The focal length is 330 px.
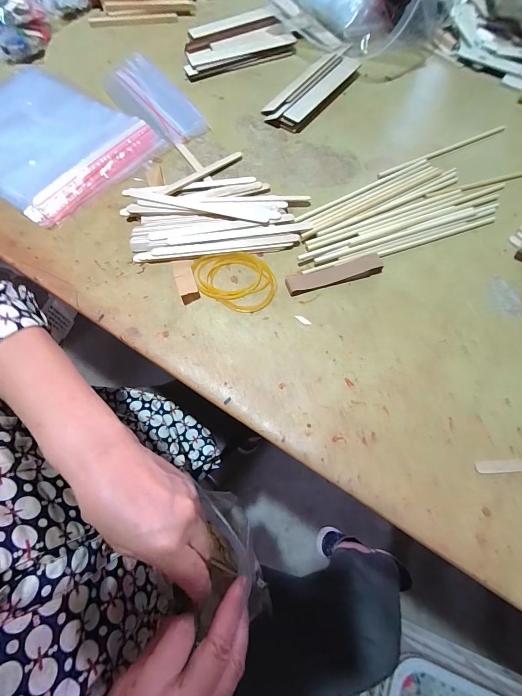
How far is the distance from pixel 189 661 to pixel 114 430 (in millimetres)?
165

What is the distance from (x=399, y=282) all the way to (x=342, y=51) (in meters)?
0.399

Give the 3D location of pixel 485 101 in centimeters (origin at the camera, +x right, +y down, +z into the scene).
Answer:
(31.7, -34.8, 45.9)

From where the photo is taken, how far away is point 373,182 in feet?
1.292

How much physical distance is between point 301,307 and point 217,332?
0.088 meters

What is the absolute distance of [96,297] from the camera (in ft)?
1.087

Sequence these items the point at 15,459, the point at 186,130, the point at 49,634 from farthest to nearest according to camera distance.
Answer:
the point at 186,130, the point at 15,459, the point at 49,634

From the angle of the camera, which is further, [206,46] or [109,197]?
[206,46]

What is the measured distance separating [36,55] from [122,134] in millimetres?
256

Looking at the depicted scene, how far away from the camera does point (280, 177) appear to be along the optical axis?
397 mm

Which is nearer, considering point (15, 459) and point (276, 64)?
point (15, 459)

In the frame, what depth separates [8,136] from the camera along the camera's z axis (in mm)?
430

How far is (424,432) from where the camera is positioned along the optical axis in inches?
10.97

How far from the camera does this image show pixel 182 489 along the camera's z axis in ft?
0.845

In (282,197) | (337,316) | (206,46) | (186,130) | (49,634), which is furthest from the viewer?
(206,46)

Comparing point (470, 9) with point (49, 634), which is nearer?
point (49, 634)

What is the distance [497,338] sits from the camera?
31.5 centimetres

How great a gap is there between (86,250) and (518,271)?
0.468 m

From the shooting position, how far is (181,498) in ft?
0.816

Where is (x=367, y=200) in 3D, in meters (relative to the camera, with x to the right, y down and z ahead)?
(0.124, -0.172, 0.379)

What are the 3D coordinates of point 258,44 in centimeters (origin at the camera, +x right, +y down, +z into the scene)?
(-0.4, -46.0, 49.3)

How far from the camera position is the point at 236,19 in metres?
0.508

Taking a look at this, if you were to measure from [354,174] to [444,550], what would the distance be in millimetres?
402
